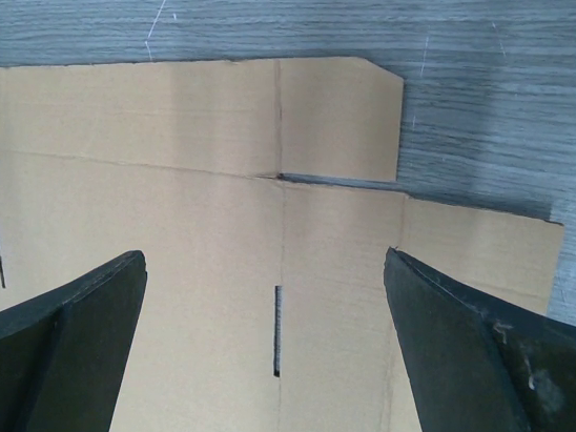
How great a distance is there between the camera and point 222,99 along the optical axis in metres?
0.216

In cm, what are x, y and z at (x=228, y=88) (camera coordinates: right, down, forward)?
(-3.1, -6.7, 21.3)

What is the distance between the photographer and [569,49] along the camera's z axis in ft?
0.515

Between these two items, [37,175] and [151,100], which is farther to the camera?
[37,175]

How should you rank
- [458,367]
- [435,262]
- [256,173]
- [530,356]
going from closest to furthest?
[530,356] < [458,367] < [435,262] < [256,173]

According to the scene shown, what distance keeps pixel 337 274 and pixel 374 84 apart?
0.096 metres

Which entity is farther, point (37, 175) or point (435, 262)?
point (37, 175)

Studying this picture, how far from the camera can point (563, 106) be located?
16.2 centimetres

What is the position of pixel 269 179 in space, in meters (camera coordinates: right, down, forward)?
(-0.010, -0.019, 0.218)

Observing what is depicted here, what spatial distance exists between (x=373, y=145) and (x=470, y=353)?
122mm

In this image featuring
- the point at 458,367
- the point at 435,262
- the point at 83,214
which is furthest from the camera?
the point at 83,214

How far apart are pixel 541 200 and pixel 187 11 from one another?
19.0 cm

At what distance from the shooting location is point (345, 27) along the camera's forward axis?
0.184 metres

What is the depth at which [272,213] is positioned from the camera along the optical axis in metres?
0.223

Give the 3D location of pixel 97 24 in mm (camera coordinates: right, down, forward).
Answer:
(-113, -113, 235)

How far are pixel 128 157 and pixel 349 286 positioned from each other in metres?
0.153

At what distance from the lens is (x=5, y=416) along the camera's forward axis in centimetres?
7.0

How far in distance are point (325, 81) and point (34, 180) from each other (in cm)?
22.9

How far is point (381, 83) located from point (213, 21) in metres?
0.092

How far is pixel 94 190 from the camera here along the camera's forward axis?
27.0 cm

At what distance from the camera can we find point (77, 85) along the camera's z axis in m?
0.252

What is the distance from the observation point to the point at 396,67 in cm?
18.1
